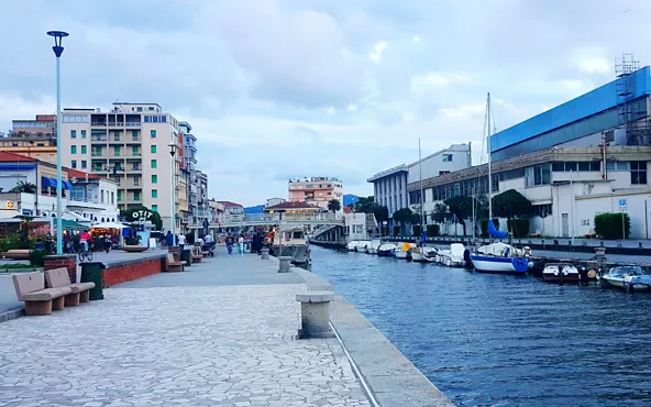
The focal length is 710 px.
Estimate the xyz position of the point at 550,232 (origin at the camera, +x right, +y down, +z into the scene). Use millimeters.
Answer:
(20929, 2712, 65957)

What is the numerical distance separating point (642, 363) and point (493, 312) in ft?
32.5

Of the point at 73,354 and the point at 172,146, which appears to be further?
the point at 172,146

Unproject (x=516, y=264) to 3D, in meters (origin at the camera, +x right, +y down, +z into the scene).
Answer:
(12.13, 3.88, 45.16)

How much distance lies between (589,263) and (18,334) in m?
32.8

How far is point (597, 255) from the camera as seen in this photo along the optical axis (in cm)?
3940

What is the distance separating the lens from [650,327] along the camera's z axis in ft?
71.4

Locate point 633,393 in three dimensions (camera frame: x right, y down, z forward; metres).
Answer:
(5.62, 3.45, 12.93)

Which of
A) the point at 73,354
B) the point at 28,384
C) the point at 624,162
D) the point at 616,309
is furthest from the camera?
the point at 624,162

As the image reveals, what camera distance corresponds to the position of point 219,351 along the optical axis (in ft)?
35.6

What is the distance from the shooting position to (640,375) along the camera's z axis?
14.5m

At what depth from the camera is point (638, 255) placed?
40957 mm

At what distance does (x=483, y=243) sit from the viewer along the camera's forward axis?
212 ft

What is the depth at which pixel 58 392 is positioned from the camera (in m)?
8.24

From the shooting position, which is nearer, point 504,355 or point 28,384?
point 28,384

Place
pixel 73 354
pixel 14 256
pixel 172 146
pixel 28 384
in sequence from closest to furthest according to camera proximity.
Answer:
pixel 28 384
pixel 73 354
pixel 14 256
pixel 172 146

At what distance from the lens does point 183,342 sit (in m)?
11.7

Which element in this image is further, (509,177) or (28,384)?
(509,177)

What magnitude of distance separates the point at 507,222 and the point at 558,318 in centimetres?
4734

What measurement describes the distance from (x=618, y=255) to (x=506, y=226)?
95.7ft

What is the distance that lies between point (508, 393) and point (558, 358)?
407 centimetres

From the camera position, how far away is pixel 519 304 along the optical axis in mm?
28573

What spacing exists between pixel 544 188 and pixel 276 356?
60104mm
